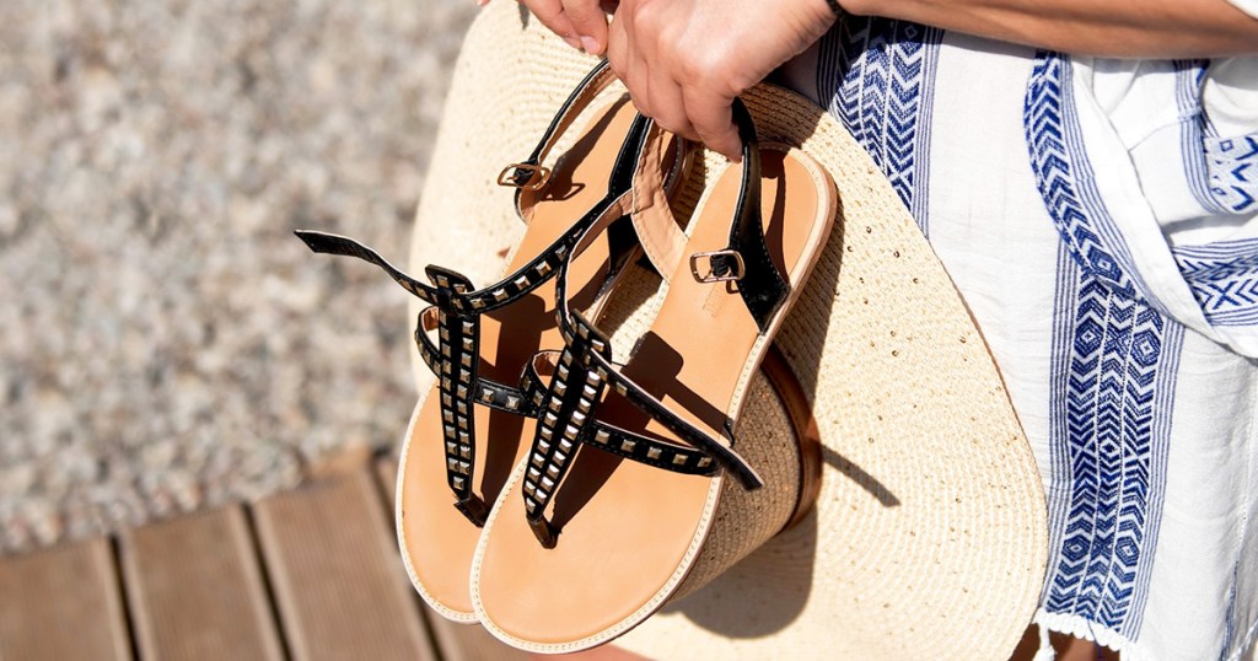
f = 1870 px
- the point at [1052, 396] ↔ the tan leather sole seen at [500, 363] distance: 23.6 cm
- viewer distance to the point at [1007, 69]: 70.0 cm
- camera range to the tan leather sole seen at [500, 363]: 81.6 cm
- distance from camera to the black studded sandal seen at [517, 326]: 82.1 cm
